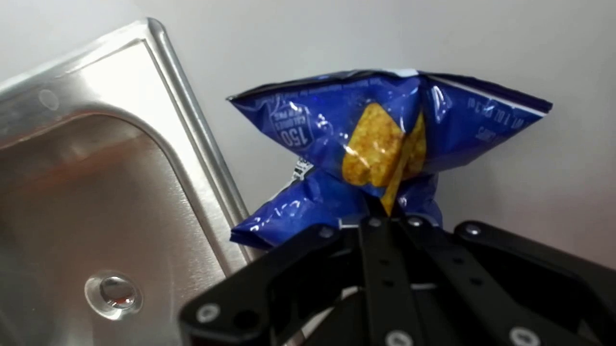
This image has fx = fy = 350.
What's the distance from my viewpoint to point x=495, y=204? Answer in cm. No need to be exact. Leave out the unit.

24

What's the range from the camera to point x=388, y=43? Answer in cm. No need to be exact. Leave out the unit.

21

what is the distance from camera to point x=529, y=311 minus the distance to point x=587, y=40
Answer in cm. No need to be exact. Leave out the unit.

-12

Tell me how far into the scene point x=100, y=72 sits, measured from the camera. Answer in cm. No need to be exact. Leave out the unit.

21

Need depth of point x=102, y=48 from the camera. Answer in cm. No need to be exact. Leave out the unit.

21

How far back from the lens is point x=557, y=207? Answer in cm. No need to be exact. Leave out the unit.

24

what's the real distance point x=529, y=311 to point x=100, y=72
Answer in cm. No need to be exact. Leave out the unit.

24

